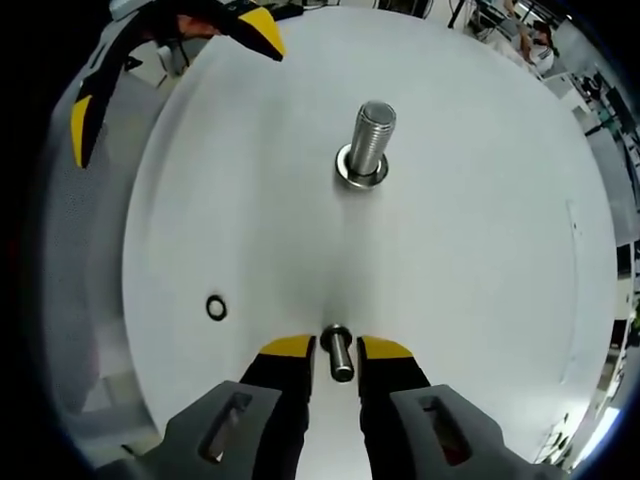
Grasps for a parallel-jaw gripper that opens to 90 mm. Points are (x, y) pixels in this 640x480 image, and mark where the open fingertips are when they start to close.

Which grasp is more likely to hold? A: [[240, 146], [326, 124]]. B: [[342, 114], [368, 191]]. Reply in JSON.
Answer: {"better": "B", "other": "misses"}

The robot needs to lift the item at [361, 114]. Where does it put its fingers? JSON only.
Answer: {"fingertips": [[332, 140], [399, 161]]}

